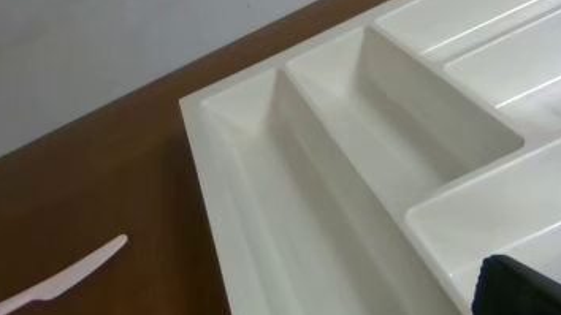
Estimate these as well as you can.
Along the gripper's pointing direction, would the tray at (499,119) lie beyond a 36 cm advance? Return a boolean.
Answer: false
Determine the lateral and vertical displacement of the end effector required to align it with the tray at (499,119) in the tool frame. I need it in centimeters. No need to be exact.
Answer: right: 15 cm and down: 6 cm
